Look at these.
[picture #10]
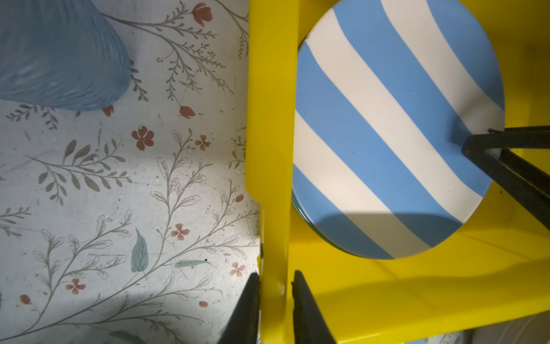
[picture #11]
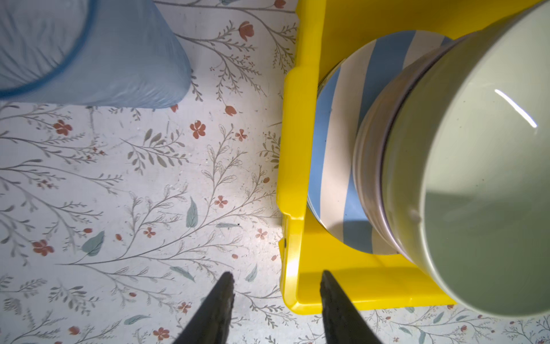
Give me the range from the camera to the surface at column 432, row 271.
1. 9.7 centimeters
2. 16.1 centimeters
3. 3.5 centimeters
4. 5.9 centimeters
1
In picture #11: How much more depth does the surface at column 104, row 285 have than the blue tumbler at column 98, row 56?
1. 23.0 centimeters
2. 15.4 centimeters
2
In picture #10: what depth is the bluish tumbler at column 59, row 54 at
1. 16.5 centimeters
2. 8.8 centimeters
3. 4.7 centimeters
2
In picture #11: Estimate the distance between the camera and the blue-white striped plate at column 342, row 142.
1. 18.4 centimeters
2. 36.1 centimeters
1
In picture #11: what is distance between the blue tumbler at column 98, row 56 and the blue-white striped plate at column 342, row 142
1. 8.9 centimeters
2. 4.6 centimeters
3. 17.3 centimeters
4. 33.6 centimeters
3
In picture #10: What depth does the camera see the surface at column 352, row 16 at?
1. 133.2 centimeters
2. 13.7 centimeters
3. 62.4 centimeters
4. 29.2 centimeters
2
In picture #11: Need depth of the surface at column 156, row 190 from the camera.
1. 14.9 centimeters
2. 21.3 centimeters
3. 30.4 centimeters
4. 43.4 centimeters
2
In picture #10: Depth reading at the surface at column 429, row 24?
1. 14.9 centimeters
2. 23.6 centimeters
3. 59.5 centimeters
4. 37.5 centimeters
1
